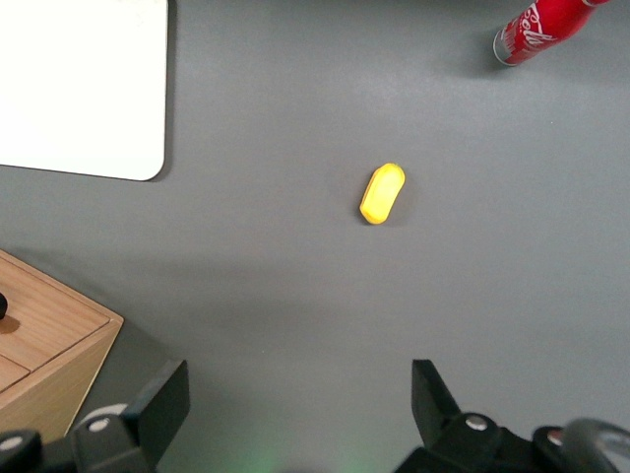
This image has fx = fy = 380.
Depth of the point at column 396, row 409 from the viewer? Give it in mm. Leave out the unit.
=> 599
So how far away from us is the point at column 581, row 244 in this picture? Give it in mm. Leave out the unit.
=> 534
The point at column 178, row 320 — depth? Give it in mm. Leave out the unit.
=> 579
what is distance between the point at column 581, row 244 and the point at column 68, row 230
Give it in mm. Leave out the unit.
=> 743
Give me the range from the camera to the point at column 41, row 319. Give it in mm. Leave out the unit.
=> 482
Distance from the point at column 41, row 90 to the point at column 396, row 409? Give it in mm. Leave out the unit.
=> 695
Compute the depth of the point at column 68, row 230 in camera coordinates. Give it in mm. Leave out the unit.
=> 554
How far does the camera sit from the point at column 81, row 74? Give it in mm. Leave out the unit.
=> 507
